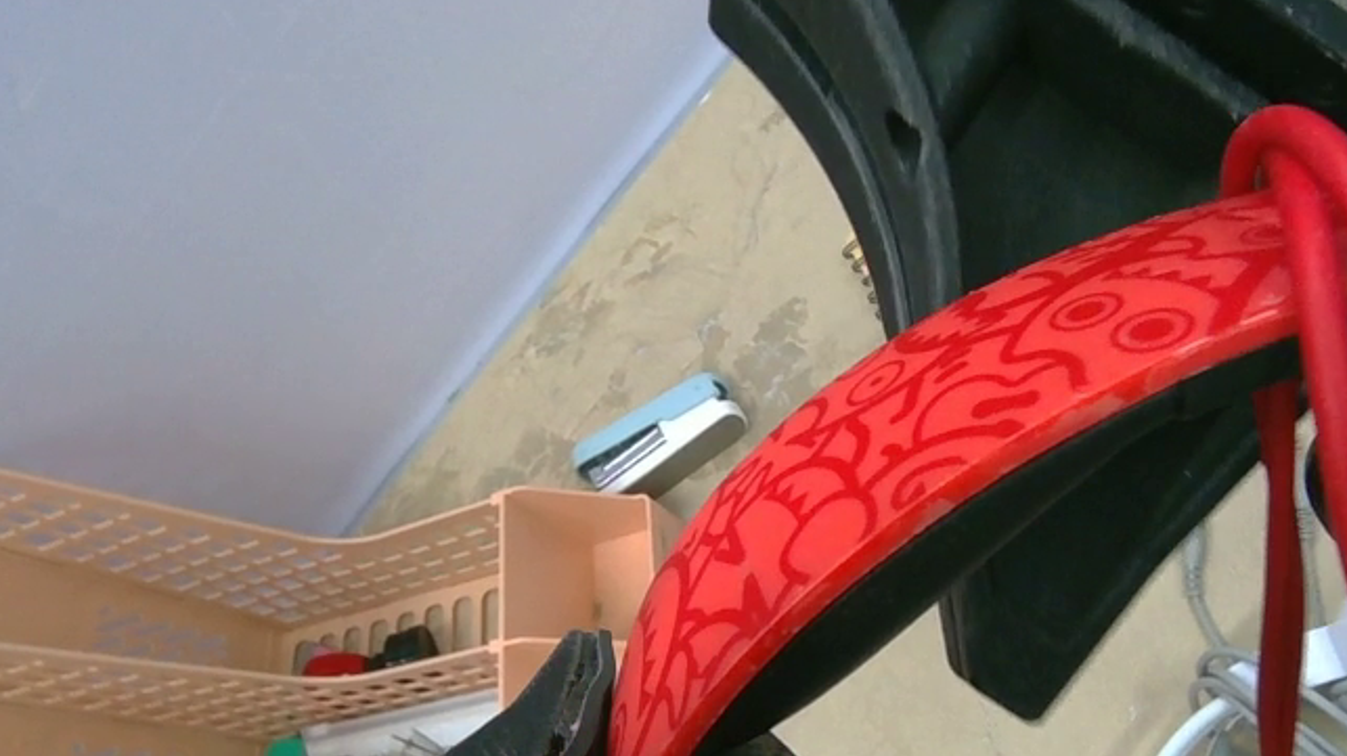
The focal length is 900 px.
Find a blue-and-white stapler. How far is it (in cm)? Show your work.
Pixel: (656, 445)
Edges: (641, 408), (682, 479)
Size in pixels = sqrt((682 - 641)**2 + (479 - 408)**2) = 82 px
Real size ~ 4.8 cm
Depth = focal length * real size / size in pixels = 900 * 4.8 / 82 = 52.7 cm
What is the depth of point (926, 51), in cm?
11.2
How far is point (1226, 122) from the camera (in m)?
0.106
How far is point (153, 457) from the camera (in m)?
0.561
